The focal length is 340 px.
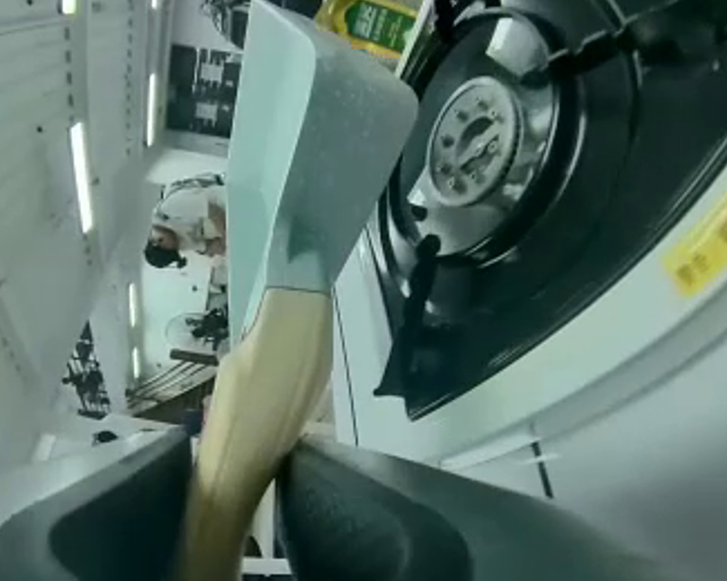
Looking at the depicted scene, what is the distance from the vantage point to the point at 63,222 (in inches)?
114.94

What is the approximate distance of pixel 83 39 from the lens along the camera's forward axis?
2123mm

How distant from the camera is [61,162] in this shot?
2570mm

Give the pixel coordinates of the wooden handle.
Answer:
[238,452]

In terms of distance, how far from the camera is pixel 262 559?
4.718 ft

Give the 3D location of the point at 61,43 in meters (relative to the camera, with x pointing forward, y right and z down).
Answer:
(1.934, -2.754, -2.549)

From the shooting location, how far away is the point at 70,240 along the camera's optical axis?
3159 mm

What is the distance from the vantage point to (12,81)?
142.9 centimetres

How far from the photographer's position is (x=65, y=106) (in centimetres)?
236.9

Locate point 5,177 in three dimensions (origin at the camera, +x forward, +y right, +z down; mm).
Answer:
(1679, -2913, -975)

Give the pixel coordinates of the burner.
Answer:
(495, 128)

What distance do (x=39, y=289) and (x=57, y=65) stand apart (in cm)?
251.8

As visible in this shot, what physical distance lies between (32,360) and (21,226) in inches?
57.74

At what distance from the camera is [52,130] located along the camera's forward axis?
2.246 metres

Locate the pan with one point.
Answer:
(314,162)
